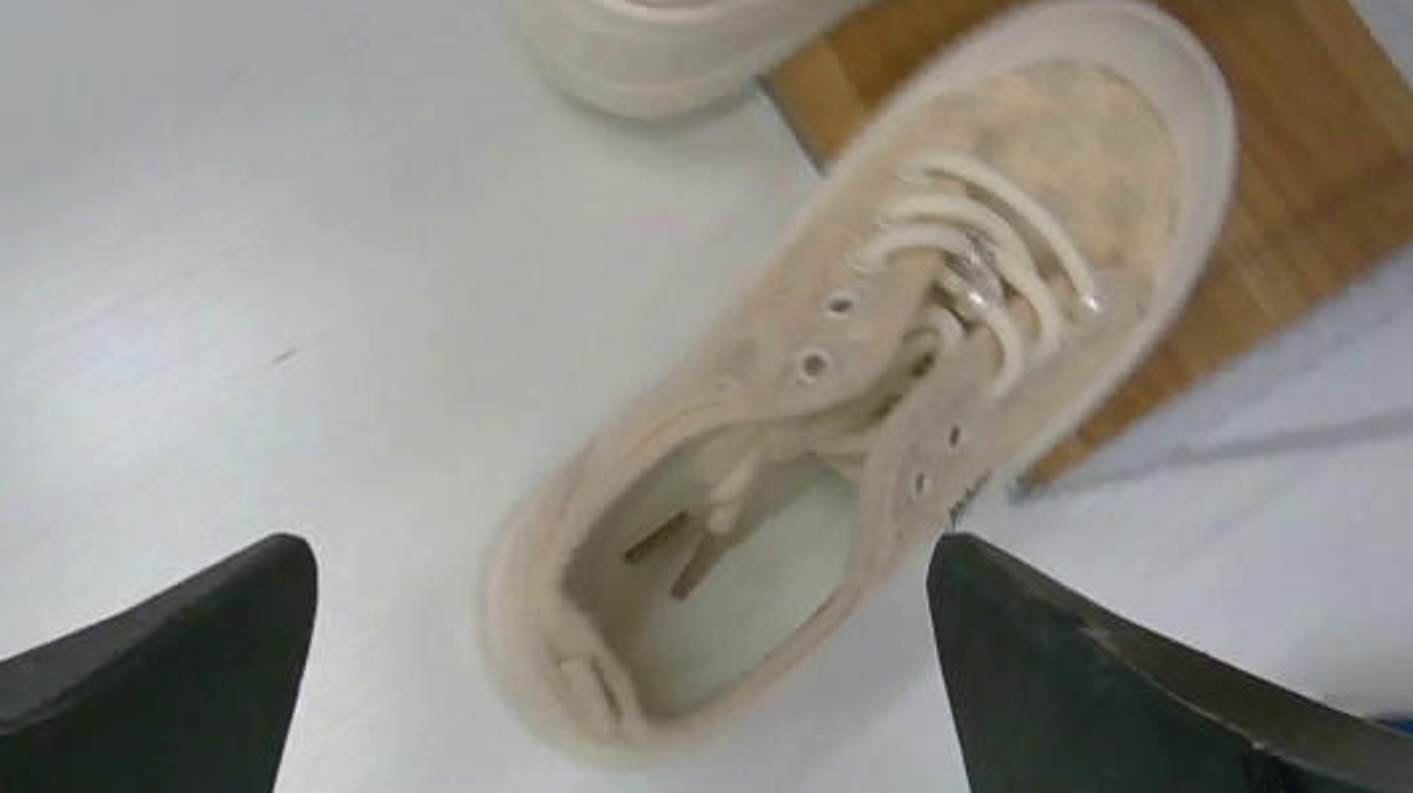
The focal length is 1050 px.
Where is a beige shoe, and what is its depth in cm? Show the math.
Location: (1004, 243)
Opposite edges: (758, 278), (974, 494)
Span in pixels = √((974 − 758)² + (494 − 278)²) = 305 px
True span ≈ 6.8 cm
Depth = focal length × true span ÷ span in pixels = 1050 × 6.8 ÷ 305 = 23.4 cm
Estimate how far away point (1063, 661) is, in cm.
10.5
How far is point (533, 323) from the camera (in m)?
0.301
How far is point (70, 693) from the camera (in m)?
0.088
